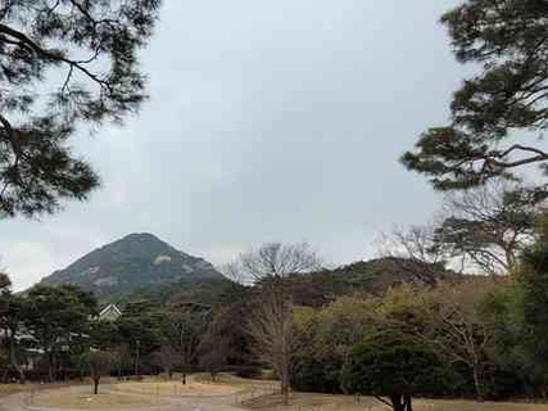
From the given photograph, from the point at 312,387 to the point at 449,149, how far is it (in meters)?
25.2

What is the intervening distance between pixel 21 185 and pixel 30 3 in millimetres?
1893

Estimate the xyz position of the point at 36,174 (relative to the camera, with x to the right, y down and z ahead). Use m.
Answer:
(-2.60, -0.34, 4.95)

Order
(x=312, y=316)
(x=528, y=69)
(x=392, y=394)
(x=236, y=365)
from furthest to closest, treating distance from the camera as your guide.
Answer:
(x=236, y=365), (x=312, y=316), (x=392, y=394), (x=528, y=69)

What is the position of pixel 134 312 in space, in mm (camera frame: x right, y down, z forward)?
(-13062, 9764, 42833)

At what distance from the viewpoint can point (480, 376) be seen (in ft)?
81.3

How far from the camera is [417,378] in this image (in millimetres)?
18649

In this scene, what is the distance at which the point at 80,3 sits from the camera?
15.7 feet

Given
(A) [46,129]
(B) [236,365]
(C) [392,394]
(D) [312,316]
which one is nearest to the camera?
(A) [46,129]

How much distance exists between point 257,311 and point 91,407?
47.4 ft

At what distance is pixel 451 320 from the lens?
79.2 feet

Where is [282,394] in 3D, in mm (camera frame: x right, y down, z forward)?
(87, 10341, 27275)

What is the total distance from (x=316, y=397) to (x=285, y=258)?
12.1 m

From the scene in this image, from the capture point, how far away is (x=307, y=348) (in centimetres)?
3025

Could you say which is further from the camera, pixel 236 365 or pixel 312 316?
pixel 236 365

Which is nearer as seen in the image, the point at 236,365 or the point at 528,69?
the point at 528,69

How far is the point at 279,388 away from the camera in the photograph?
32.0 meters

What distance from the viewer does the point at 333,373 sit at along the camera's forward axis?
1114 inches

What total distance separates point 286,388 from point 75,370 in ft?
60.8

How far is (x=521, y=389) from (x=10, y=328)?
31118 mm

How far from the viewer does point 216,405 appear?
25831 mm

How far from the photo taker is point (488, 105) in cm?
813

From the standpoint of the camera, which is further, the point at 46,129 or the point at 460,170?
the point at 460,170
